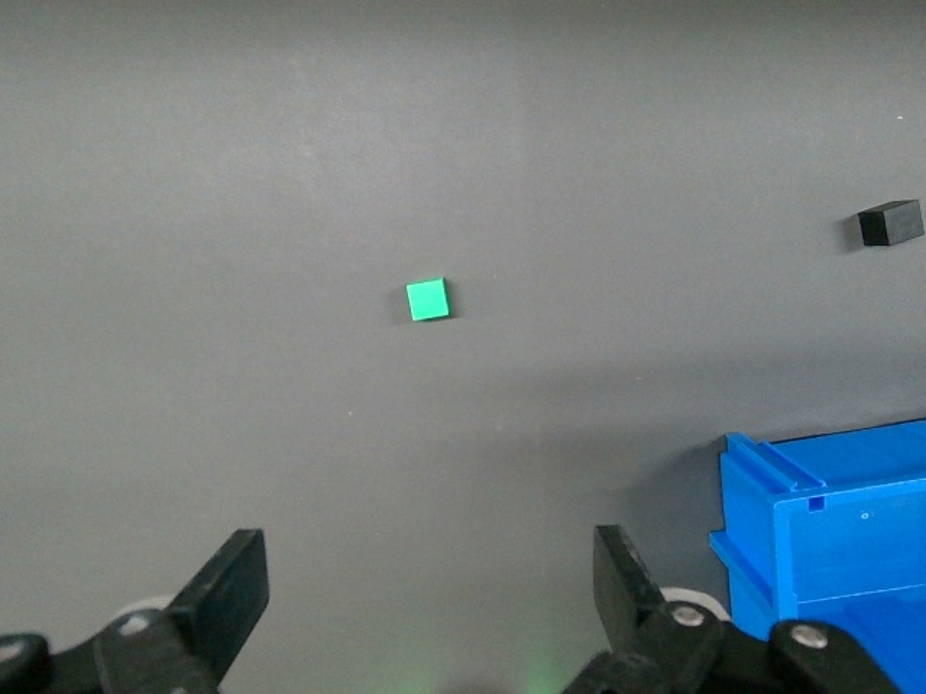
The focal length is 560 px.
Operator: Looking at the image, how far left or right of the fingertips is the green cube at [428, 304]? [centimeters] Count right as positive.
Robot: -2.8
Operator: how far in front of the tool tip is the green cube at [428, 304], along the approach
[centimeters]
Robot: 38.7
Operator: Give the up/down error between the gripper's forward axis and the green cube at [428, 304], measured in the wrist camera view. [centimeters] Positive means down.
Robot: -7.6
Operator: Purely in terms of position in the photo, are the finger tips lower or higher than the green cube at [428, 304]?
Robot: lower
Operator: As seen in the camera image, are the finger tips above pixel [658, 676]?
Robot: yes
